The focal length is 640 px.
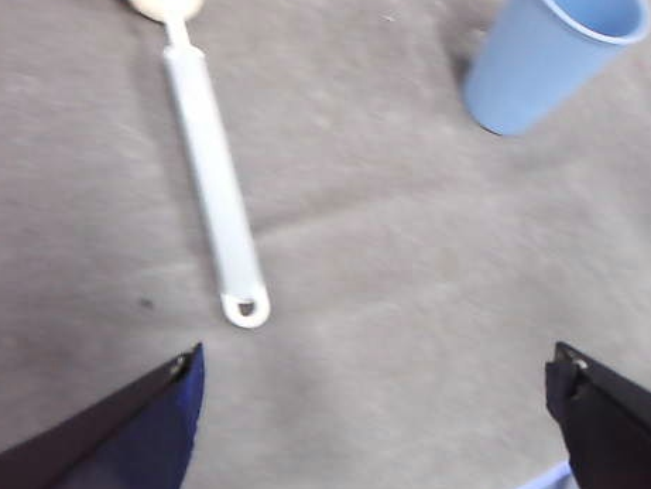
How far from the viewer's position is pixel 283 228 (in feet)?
1.165

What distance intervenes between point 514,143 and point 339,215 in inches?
6.10

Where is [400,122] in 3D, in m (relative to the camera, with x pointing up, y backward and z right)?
(0.081, -0.420, 0.049)

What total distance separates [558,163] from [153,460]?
0.401 m

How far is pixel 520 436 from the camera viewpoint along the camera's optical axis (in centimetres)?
33.8

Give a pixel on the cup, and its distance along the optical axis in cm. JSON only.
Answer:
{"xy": [550, 37], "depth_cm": 34.3}

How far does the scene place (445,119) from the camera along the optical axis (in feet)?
1.422

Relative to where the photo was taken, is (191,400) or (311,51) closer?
(191,400)

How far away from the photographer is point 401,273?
14.31 inches

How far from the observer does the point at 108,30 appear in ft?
1.260

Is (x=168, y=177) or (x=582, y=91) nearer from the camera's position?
(x=168, y=177)

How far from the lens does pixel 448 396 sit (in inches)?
13.25

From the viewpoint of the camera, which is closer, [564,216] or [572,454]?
[572,454]

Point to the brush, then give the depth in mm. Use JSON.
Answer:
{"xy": [199, 109], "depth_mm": 351}

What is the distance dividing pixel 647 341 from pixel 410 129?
0.668 feet

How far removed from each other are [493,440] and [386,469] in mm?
63

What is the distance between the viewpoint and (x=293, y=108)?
1.306 feet

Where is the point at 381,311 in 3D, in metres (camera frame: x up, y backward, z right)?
(-0.037, -0.348, 0.031)

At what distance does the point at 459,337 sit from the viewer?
35.6 centimetres
